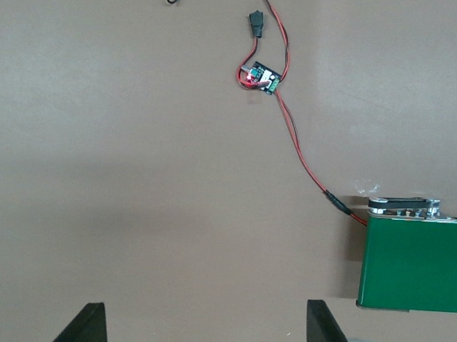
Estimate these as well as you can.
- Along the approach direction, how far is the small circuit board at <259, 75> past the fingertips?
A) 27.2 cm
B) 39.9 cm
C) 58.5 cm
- B
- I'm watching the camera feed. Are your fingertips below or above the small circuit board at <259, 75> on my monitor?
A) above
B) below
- B
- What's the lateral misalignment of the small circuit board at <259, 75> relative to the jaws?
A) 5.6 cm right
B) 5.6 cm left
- A
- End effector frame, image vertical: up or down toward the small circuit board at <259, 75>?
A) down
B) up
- B
